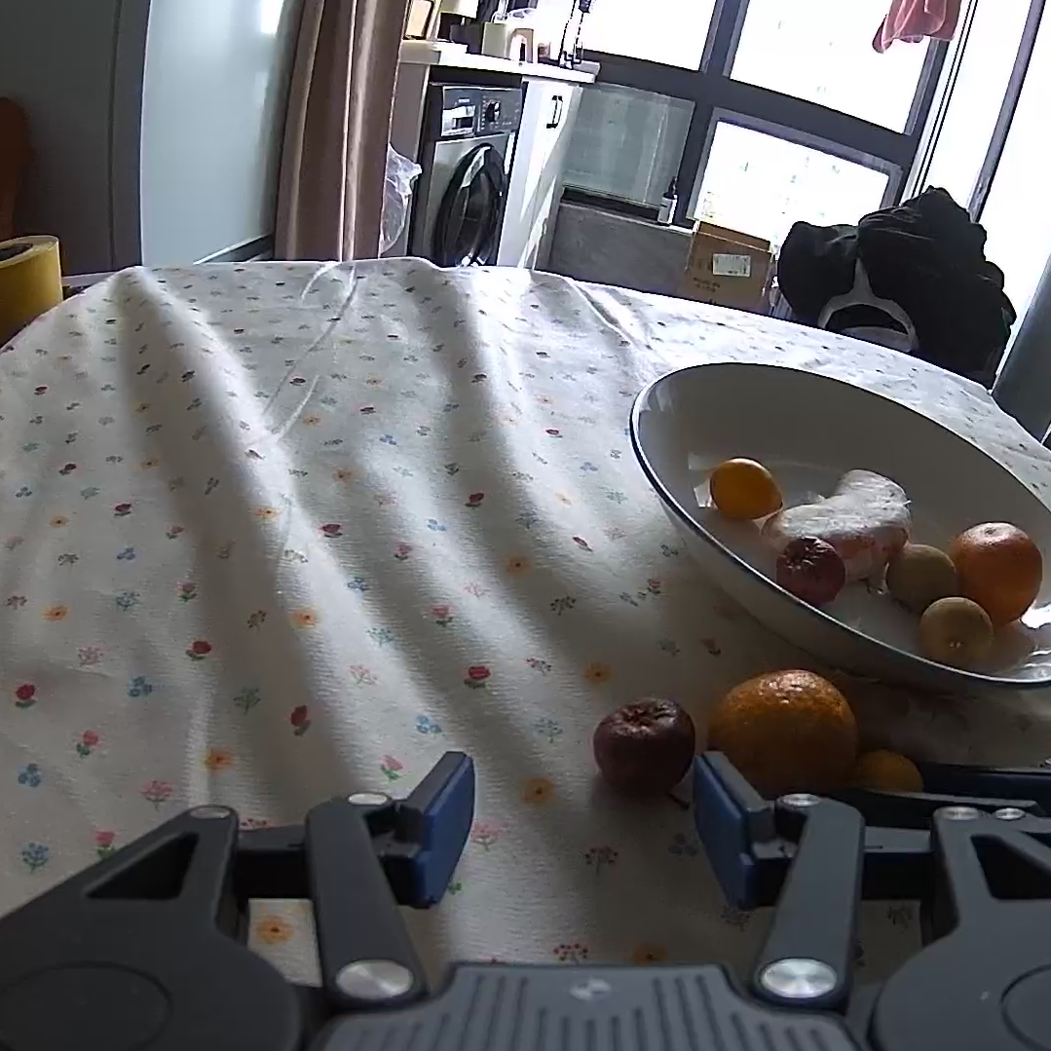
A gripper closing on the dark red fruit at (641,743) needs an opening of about 1.0 inches.
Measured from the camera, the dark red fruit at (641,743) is 6.8 inches away.
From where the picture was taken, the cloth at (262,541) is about 8.2 inches away.
